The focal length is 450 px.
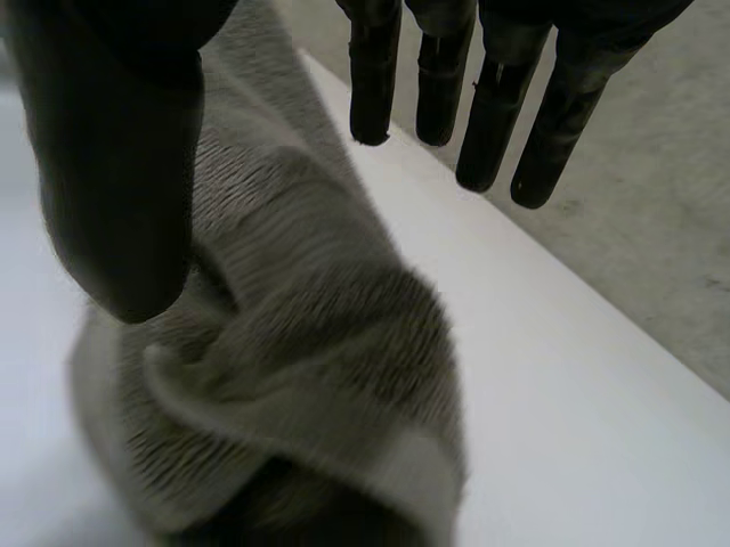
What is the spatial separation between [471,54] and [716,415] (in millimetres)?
602

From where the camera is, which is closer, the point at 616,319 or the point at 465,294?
the point at 465,294

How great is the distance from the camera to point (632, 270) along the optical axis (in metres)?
0.635

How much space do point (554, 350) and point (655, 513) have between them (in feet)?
0.566

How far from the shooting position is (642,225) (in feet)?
2.021

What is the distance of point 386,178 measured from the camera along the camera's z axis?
0.591m

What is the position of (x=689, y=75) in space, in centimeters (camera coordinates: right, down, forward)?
(41.0, -24.2, 55.5)

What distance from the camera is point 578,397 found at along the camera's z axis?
0.469 metres

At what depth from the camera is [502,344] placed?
1.537 ft

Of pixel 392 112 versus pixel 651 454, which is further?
pixel 392 112

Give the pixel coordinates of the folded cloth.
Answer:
(309, 342)

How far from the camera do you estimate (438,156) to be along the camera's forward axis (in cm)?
75.1

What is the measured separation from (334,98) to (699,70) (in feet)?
1.642

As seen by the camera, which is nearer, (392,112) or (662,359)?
(662,359)

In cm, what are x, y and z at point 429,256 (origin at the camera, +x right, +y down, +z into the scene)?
(7.7, -1.5, 51.0)

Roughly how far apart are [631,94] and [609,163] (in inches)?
3.61

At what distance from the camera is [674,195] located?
58.9 cm

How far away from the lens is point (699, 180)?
572mm
